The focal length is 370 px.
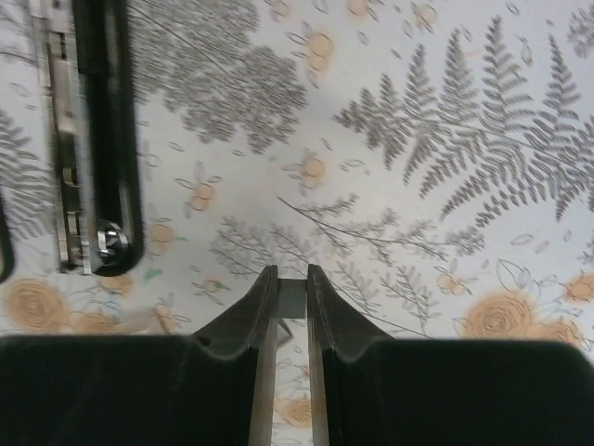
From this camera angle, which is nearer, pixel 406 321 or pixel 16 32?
pixel 16 32

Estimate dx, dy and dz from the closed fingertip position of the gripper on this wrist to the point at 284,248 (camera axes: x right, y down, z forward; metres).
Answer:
(-0.006, -0.007, 0.063)

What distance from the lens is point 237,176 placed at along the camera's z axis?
19.8cm

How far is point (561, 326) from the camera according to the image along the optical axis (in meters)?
0.23

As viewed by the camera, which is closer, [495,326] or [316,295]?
[316,295]

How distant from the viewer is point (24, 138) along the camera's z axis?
191 mm

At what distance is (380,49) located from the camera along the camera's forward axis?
6.96 inches

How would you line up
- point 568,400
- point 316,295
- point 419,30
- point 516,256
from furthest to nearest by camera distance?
point 516,256, point 419,30, point 316,295, point 568,400

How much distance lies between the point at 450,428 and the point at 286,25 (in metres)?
0.18

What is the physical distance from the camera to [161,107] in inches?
7.31

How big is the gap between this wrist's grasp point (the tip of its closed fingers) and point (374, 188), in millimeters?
78

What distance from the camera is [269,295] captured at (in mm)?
108

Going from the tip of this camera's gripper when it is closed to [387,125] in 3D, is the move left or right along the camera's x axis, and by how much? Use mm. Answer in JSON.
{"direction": "right", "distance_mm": 48}

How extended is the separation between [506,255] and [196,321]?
0.19m

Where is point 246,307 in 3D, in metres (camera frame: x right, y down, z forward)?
(-0.014, 0.021, 0.098)

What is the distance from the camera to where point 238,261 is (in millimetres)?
215

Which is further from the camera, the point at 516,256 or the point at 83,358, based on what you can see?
the point at 516,256

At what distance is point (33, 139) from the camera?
0.627ft

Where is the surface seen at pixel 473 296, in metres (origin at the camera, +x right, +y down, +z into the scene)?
(0.108, 0.043, 0.223)

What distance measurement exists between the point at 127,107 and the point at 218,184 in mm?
58

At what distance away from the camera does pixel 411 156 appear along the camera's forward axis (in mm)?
194

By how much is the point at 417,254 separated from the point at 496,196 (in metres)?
0.05

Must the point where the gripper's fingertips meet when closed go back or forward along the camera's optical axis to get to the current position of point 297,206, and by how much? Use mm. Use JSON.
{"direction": "forward", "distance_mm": 54}

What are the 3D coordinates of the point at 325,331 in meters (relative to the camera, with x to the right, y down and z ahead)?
(0.006, 0.023, 0.082)

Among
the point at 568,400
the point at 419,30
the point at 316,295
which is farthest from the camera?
the point at 419,30

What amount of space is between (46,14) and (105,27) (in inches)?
0.83

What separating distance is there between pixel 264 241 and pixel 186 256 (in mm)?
47
